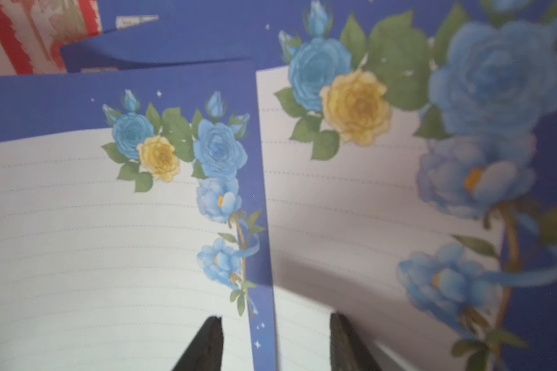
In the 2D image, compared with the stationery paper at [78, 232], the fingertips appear lower.
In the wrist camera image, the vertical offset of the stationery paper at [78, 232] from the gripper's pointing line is 7 mm up.
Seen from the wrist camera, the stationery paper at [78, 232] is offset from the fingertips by 91 mm to the left.
